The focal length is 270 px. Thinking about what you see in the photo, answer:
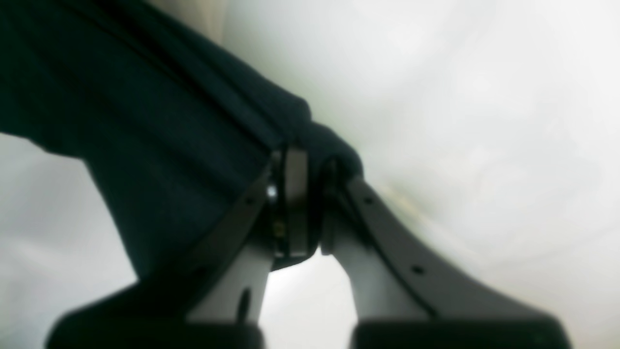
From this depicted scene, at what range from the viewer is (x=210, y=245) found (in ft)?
0.22

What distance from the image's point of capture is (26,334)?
36.9 centimetres

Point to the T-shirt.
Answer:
(146,121)

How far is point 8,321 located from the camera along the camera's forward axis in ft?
1.17
